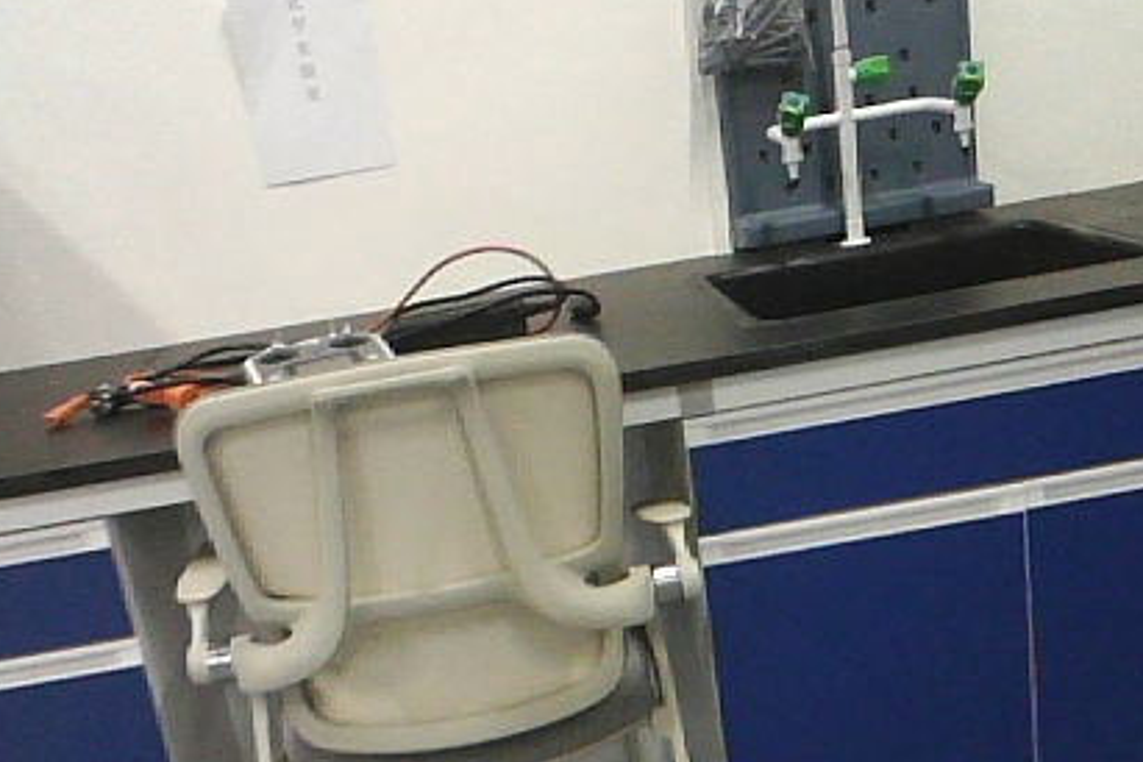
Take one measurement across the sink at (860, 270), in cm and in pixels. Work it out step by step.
Physical size ≈ 49.3 cm
Opposite edges: (724, 294), (1091, 230)
Apparent size = √((1091 - 724)² + (294 - 230)²) = 373 px
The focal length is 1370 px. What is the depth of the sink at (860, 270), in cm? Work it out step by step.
Depth = focal length × physical size / apparent size = 1370 × 49.3 / 373 = 181.1 cm
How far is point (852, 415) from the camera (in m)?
1.58
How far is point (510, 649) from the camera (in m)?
1.46
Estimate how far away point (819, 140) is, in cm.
210.2
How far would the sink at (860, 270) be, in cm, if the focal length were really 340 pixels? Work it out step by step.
Depth = focal length × physical size / apparent size = 340 × 49.3 / 373 = 44.9 cm
